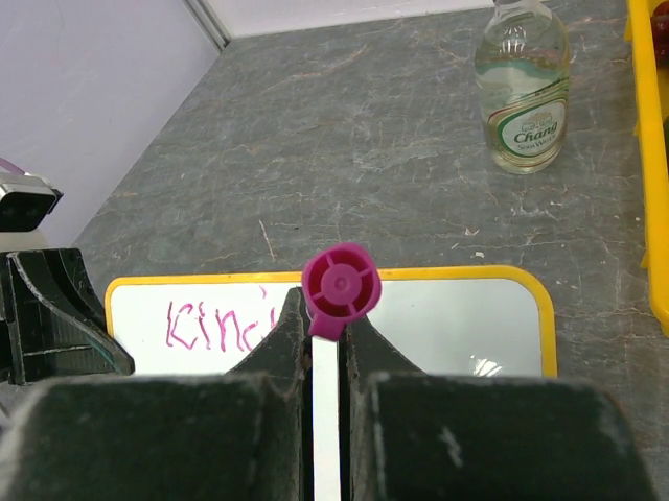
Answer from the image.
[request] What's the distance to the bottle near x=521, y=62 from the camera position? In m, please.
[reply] 0.282 m
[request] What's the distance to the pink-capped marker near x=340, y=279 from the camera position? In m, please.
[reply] 0.090 m
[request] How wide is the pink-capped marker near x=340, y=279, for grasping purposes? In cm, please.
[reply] 1.7 cm
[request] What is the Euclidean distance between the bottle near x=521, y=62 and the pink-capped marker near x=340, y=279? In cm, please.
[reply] 27.0 cm
